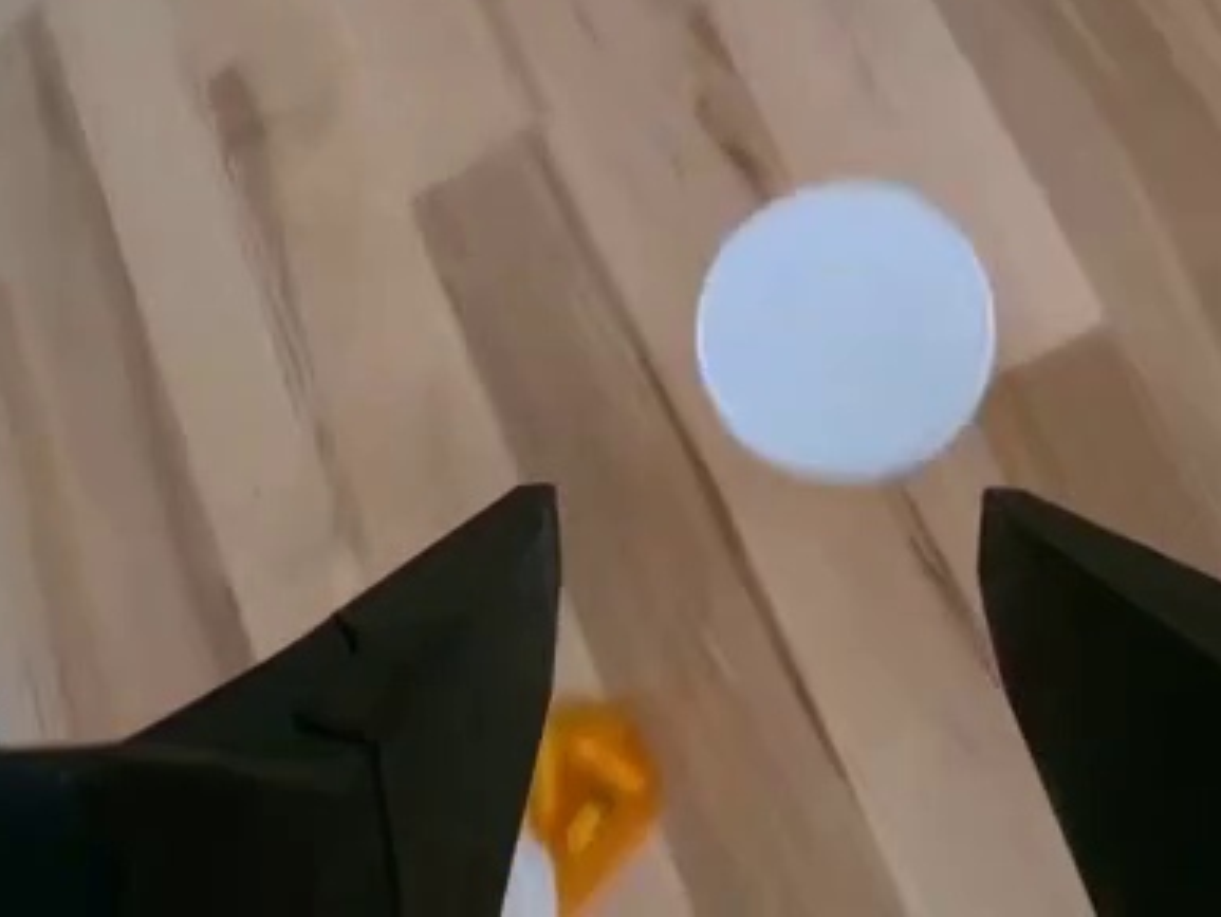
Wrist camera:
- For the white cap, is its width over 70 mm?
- no
